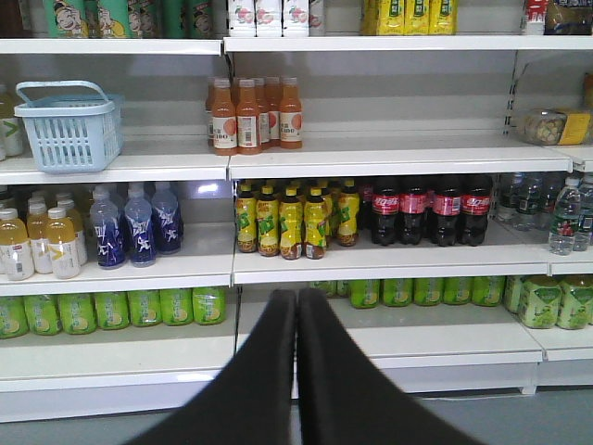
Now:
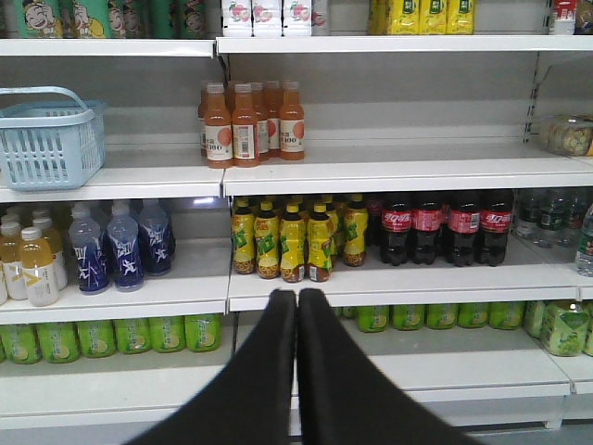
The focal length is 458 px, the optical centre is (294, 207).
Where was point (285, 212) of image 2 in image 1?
[284, 196]
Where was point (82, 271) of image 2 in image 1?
[102, 247]
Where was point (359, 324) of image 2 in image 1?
[352, 301]
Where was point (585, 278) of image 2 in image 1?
[556, 256]
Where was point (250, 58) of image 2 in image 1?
[253, 56]
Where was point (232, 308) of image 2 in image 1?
[236, 281]
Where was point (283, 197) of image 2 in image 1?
[282, 183]
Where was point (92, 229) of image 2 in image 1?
[110, 210]
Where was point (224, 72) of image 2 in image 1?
[229, 69]
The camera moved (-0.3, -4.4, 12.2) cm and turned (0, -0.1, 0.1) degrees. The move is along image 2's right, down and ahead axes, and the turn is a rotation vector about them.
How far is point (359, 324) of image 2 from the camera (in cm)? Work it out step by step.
In image 1: (352, 301)
Lens distortion: small
Without the rotation = (352, 301) rotated by (0, 0.1, -0.1) degrees = (353, 301)
Disparity in y = 301 - 324 = -23 px
Pixels from centre = 301 - 207 = 94 px
Depth = (focal length * move down - pixels from centre * move ahead) / disparity = (458 * (-4.4) - 94 * 12.2) / (-23) = (-2015.2 - 1146.8) / (-23) = -3162 / (-23) = 137.5 cm
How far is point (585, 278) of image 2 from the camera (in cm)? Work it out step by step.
In image 1: (556, 256)
Lens distortion: small
Without the rotation = (556, 256) rotated by (0, 0.1, -0.1) degrees = (557, 256)
Disparity in x = 557 - 585 = -28 px
Pixels from centre = 557 - 294 = 263 px
Depth = (focal length * move right - pixels from centre * move ahead) / disparity = (458 * (-0.3) - 263 * 12.2) / (-28) = (-137.4 - 3208.6) / (-28) = -3346 / (-28) = 119.5 cm
